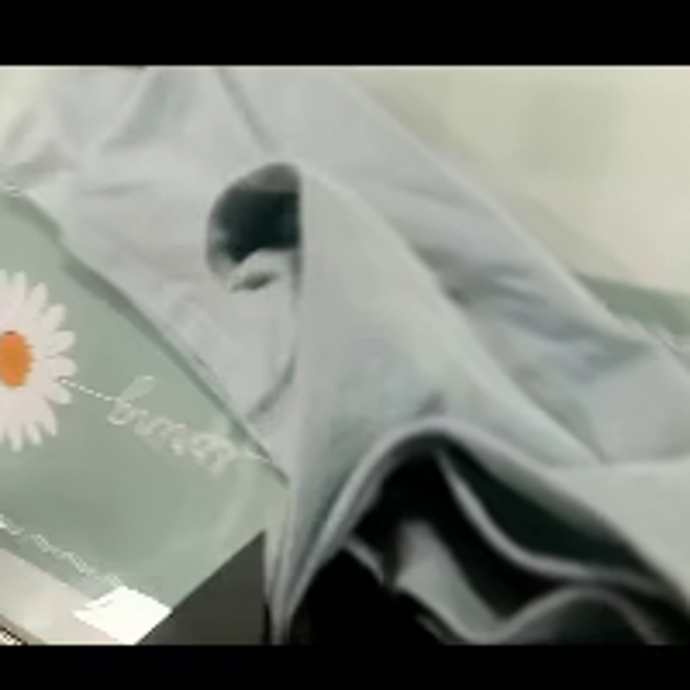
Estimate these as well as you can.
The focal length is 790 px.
In camera coordinates, point x=426, y=174 has a depth of 0.395 metres.
In camera coordinates, point x=29, y=495 has a depth of 0.534 metres.
In camera coordinates, point x=243, y=398 has a depth of 0.445 metres.
In camera coordinates, point x=67, y=553 has a depth of 0.518 metres.
In camera coordinates, point x=36, y=277 has a depth of 0.525 metres.
In camera coordinates, point x=139, y=622 has a depth of 0.492 metres.
Point x=657, y=439 lies at roughly 0.358 metres from the camera.
Measured in 3D, the distance from point x=139, y=622 to point x=36, y=277 is 0.241 metres.
